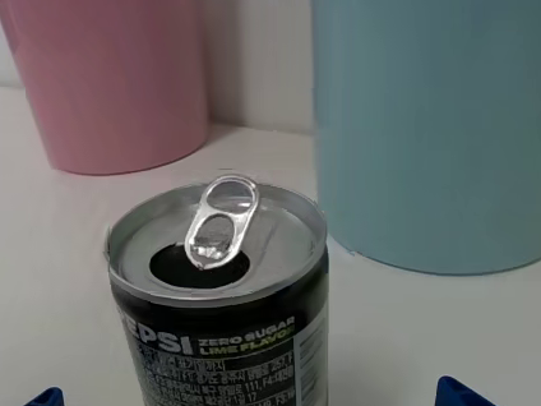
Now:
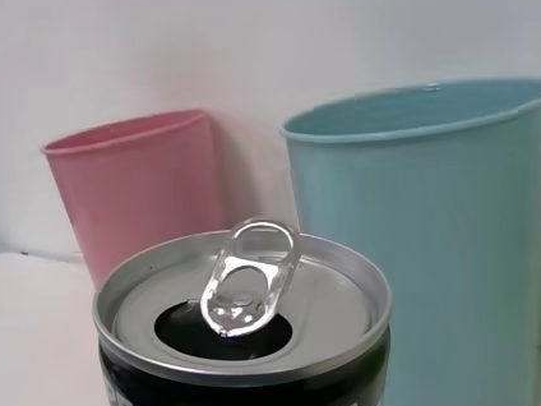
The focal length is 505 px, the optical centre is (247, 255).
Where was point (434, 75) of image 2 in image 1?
out of view
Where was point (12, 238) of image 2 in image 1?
out of view
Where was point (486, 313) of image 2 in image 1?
out of view
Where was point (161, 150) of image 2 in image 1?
out of view
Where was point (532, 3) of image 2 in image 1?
out of view
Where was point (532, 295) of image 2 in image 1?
out of view
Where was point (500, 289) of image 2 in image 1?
out of view
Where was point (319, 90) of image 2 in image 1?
out of view
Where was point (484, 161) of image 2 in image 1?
out of view
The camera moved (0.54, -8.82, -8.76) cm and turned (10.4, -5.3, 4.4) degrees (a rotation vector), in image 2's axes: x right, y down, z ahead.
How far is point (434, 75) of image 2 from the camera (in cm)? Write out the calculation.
Match in image 1: out of view, so can't triangulate
Depth by eye ≈ 37.4 cm
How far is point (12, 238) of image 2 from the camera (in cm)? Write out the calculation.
Match in image 1: out of view, so can't triangulate
Depth by eye ≈ 88.6 cm
